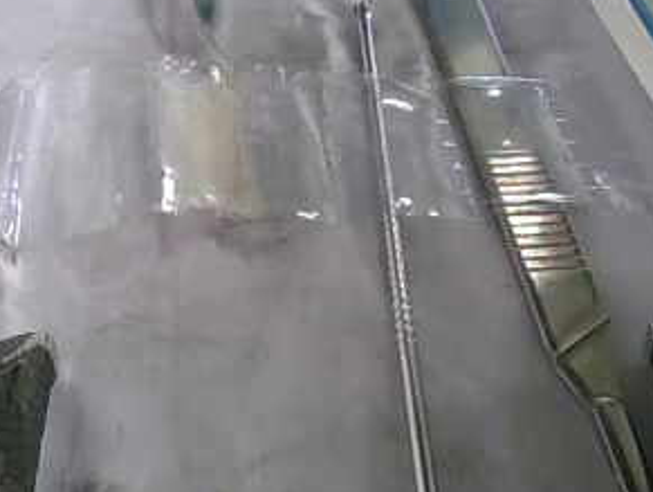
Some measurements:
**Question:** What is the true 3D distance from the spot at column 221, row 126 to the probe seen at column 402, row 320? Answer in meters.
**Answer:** 0.042 m

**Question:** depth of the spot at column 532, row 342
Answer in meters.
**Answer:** 0.105 m

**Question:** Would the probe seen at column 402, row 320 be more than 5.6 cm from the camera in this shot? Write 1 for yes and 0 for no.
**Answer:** 1

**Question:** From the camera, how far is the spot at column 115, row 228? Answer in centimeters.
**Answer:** 11.4 cm

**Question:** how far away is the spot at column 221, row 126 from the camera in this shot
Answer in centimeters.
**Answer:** 12.8 cm

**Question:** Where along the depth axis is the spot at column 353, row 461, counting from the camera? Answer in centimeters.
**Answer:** 9.4 cm

